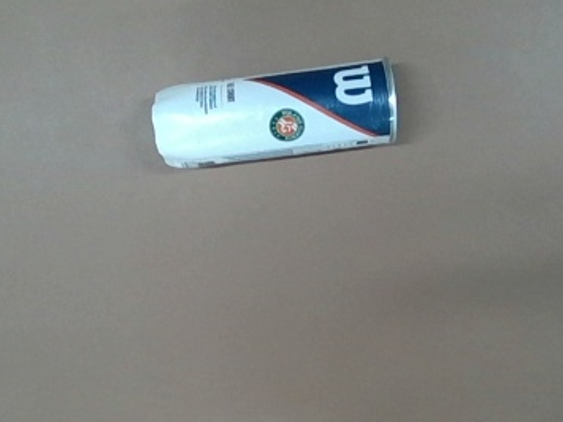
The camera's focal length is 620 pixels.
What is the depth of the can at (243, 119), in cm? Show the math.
Real size ~ 21.0 cm
Edge pixels: (154, 131), (396, 100)
Size in pixels = sqrt((396 - 154)**2 + (131 - 100)**2) = 244 px
Distance from the camera = focal length * real size / size in pixels = 620 * 21.0 / 244 = 53.4 cm
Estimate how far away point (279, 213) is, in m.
0.610
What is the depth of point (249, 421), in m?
0.650
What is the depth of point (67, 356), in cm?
64.7
